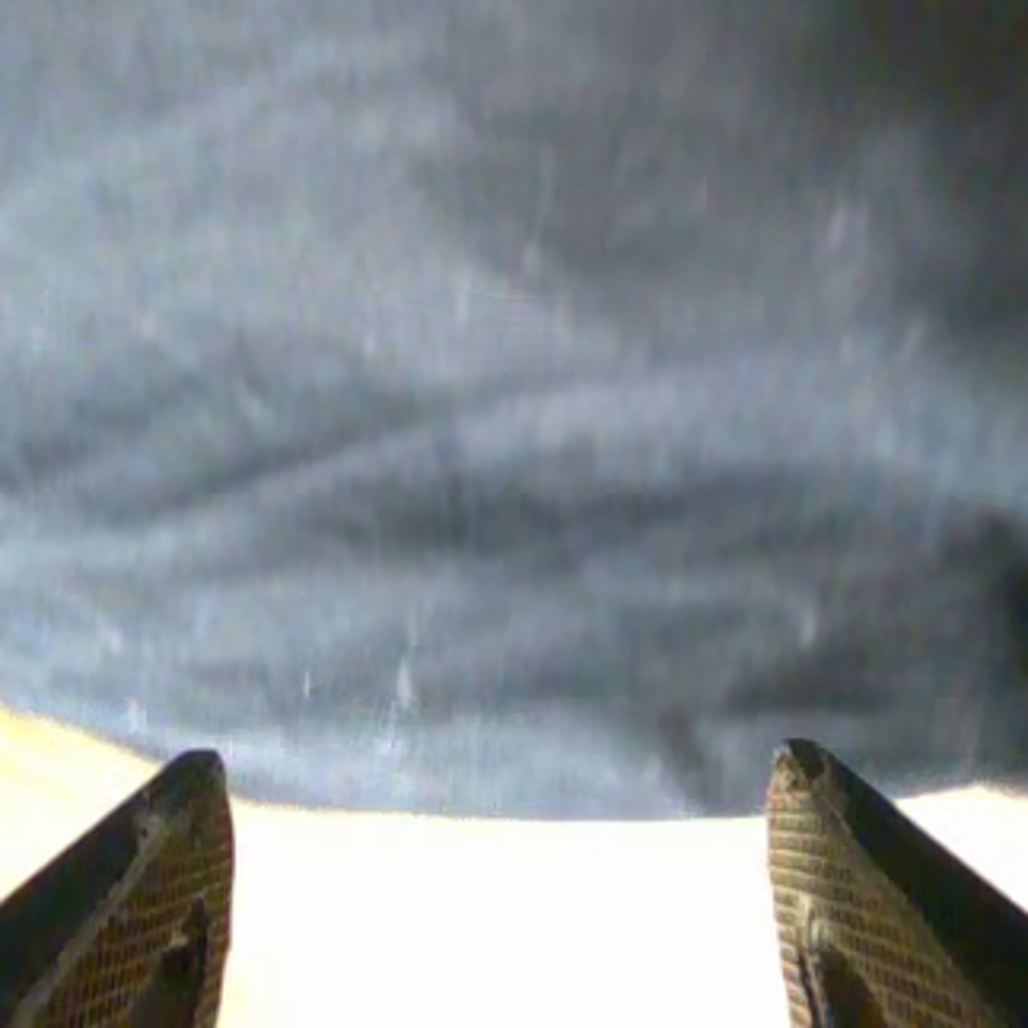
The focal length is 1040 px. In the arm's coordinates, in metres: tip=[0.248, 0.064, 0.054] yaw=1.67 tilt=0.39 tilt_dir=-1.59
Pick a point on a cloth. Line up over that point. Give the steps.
Cloth: pixel (485, 345)
Where the gripper would land: (667, 527)
Gap right in the image ≈ -0.029 m
Gap up in the image ≈ 0.024 m
Image right, in the arm's axes = (cos(yaw), sin(yaw)) = (cos(1.67), sin(1.67)) = (-0.099, 0.995)
Image up, in the arm's axes = (-sin(yaw), cos(yaw)) = (-0.995, -0.099)
Move = gap right × image right + gap up × image up = -0.029 × (-0.099, 0.995) + 0.024 × (-0.995, -0.099) = (-0.021, -0.031) m
Goal = tip + move = (0.248, 0.064) + (-0.021, -0.031) = (0.227, 0.033) m
Distance to move = √((-0.021)² + (-0.031)²) = 0.037 m
Lined up already (within 0.02 m)? 0.037 ≥ 0.02, so no
